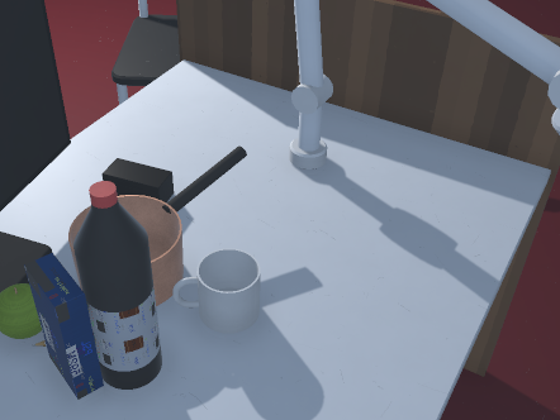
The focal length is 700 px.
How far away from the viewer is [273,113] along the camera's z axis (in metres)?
1.495

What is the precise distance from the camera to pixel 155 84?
1.576 m

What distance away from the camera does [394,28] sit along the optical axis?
4.462ft

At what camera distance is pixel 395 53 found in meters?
1.389

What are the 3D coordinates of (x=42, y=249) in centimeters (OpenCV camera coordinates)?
(-38.9, 6.5, 113.2)

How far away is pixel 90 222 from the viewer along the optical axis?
78.9 cm

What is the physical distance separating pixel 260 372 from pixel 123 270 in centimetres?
27.7

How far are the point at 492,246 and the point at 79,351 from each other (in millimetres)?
695

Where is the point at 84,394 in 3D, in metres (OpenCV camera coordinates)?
(-0.261, 0.246, 0.927)

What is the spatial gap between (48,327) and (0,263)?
0.268 metres

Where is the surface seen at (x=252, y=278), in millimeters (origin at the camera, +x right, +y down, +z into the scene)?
(-41, 104, 1053)

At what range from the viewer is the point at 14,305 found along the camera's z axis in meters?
0.958

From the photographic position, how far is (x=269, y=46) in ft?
5.006

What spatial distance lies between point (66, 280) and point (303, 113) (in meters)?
0.583

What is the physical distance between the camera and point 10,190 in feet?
3.645

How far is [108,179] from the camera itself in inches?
48.53
